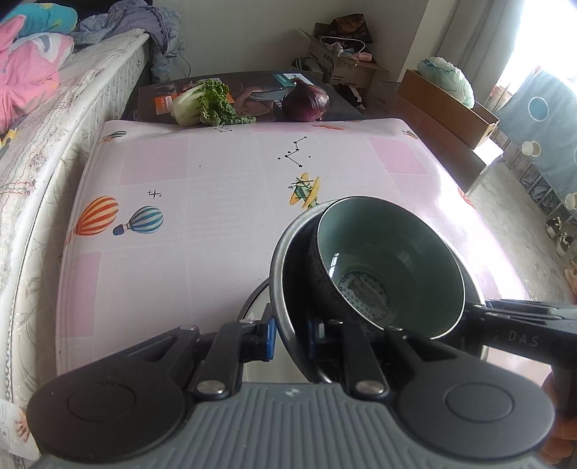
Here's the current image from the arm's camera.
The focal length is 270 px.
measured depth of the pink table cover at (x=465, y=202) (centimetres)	41.6
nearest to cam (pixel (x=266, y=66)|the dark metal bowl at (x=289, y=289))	dark metal bowl at (x=289, y=289)
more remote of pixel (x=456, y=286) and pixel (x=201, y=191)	pixel (x=201, y=191)
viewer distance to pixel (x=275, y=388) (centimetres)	6.1
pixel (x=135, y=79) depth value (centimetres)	86.1
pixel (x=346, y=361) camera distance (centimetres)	7.3
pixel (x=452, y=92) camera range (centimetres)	77.9
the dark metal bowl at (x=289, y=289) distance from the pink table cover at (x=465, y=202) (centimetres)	43.3
